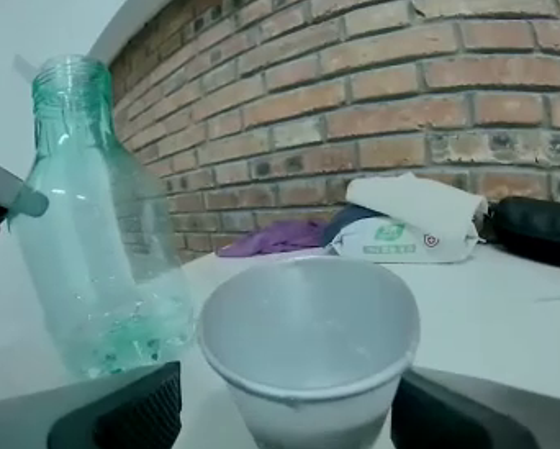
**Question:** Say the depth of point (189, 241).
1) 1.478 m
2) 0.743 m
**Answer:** 2)

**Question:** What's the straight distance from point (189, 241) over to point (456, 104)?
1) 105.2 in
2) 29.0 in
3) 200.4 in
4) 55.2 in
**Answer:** 2)

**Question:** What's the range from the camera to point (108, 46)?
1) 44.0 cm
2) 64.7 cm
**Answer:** 2)

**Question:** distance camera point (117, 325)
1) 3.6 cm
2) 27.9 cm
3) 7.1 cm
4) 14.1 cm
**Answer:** 4)

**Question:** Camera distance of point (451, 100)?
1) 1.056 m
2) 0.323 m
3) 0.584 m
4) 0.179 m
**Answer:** 2)

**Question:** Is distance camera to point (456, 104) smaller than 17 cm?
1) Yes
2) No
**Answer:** 2)

